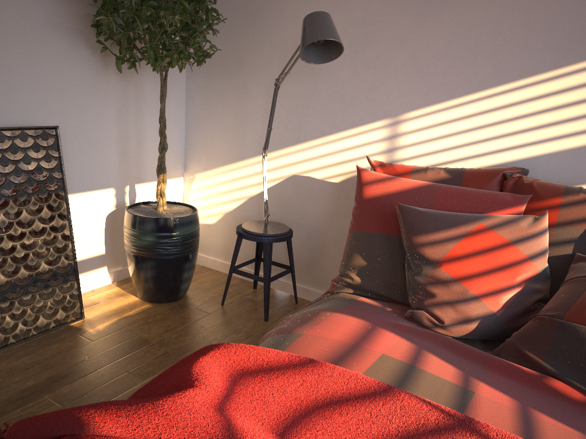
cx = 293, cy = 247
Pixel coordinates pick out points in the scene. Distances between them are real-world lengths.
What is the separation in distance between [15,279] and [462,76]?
2367 millimetres

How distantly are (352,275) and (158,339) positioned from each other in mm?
1123

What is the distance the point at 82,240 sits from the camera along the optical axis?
9.82ft

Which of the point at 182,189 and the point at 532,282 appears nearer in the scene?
the point at 532,282

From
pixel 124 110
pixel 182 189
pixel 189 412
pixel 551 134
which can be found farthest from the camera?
pixel 182 189

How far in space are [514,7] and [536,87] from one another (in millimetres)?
372

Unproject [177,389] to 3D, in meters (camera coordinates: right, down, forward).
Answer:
(-0.29, 0.36, 1.28)

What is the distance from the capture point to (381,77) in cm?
268

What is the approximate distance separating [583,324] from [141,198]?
2634mm

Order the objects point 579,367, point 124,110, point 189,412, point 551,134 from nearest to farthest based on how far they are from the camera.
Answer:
1. point 189,412
2. point 579,367
3. point 551,134
4. point 124,110

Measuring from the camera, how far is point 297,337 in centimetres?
166

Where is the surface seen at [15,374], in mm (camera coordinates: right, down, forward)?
(-1214, 558, 2219)

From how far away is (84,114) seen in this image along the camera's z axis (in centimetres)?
281

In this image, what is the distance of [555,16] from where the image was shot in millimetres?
2212

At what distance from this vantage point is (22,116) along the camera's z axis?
2520 mm

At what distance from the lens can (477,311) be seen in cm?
176

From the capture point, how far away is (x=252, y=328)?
111 inches

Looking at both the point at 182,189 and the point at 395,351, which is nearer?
the point at 395,351

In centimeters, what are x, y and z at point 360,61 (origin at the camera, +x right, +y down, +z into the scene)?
(36, -100, 272)

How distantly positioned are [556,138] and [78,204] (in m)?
2.52

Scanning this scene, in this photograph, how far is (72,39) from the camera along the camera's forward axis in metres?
2.65

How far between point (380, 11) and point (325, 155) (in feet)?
2.65

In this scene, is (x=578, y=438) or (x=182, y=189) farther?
(x=182, y=189)
